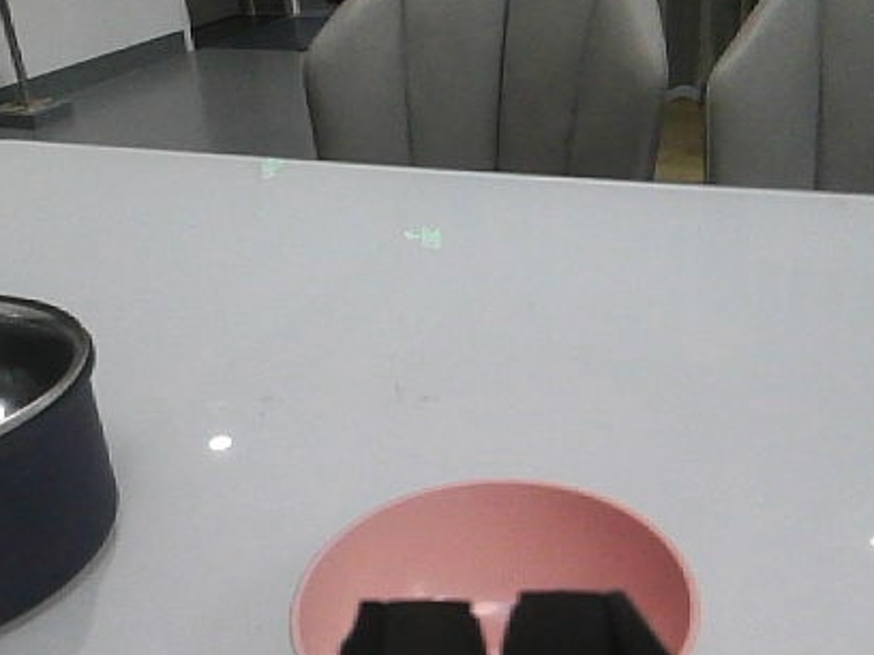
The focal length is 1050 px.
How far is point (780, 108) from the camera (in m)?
1.177
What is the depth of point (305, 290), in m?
0.732
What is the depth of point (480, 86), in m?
1.393
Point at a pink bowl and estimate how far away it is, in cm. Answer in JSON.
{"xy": [483, 542], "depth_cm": 41.3}
